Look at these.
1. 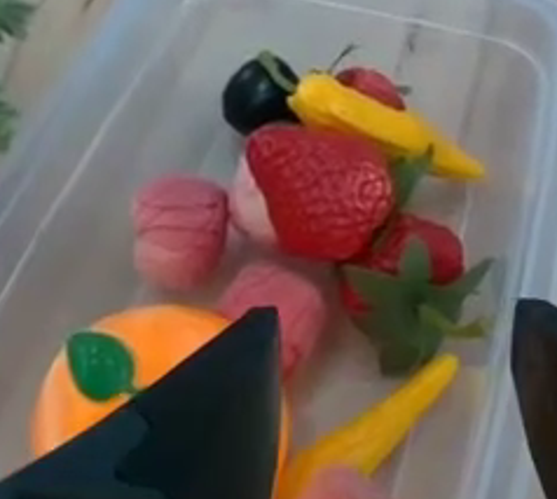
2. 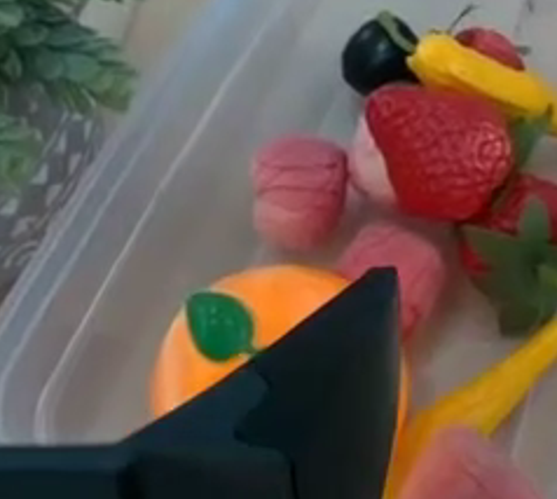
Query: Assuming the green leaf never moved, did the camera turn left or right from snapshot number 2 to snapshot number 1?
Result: right
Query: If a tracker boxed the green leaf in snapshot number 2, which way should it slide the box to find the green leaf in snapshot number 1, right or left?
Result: left
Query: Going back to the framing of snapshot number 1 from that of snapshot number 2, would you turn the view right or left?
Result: right
